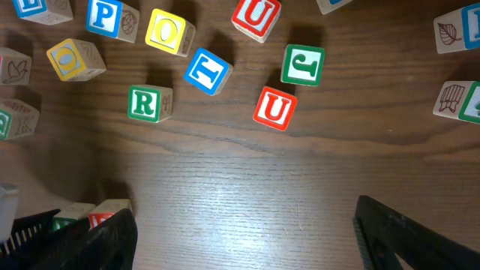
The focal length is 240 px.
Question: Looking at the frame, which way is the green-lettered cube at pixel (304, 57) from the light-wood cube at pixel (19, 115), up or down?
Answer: up

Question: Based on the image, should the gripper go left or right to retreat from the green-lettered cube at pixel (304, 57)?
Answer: left

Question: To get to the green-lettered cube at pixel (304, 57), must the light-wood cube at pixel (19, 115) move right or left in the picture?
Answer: right

